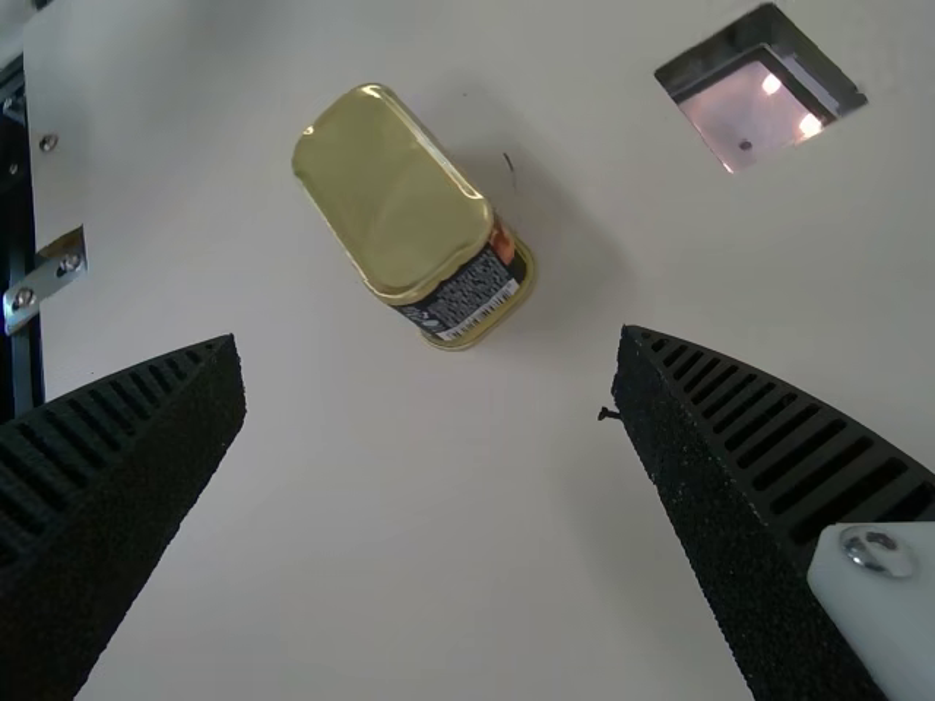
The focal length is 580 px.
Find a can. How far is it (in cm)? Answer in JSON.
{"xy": [430, 247], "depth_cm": 19.5}
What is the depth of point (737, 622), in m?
0.078
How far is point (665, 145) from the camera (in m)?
0.224
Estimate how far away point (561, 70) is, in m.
0.252
